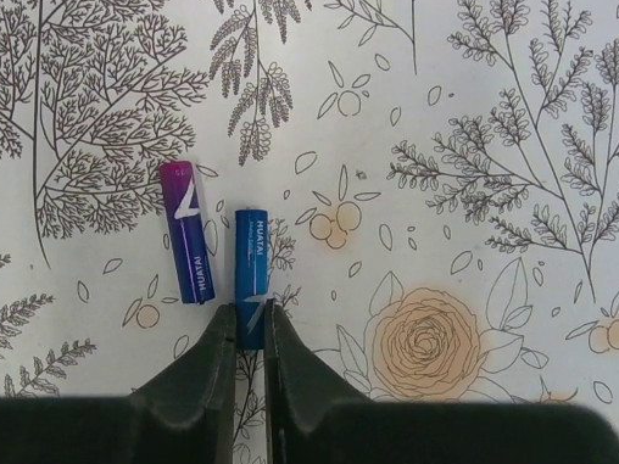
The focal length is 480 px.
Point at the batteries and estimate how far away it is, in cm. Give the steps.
Position in the image: (185, 255)
Edges: (174, 162), (198, 304)
Apparent size = √((198 − 174)² + (304 − 162)²) = 144 px
Real size ≈ 4.3 cm
Depth = focal length × real size ÷ apparent size = 480 × 4.3 ÷ 144 = 14.3 cm
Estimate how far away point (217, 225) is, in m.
0.153
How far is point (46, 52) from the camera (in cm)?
14.6
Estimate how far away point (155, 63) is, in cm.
15.0
